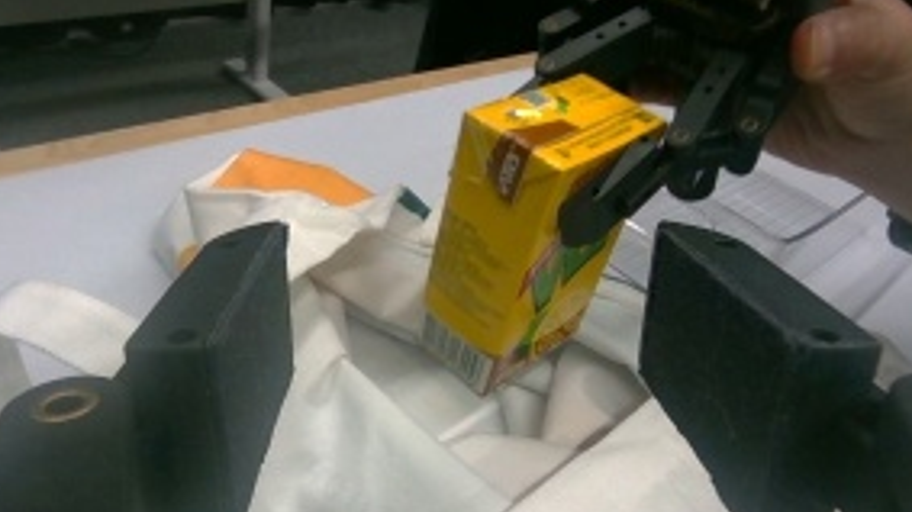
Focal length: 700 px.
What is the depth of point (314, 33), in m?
2.390
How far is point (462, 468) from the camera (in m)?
0.249
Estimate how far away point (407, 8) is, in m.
2.784
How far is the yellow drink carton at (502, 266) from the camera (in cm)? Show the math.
Real size: about 12.2 cm
Edges: (458, 372), (584, 75)
Apparent size = sqrt((584 - 458)^2 + (372 - 75)^2) = 323 px
Depth = focal length * real size / apparent size = 700 * 12.2 / 323 = 26.4 cm
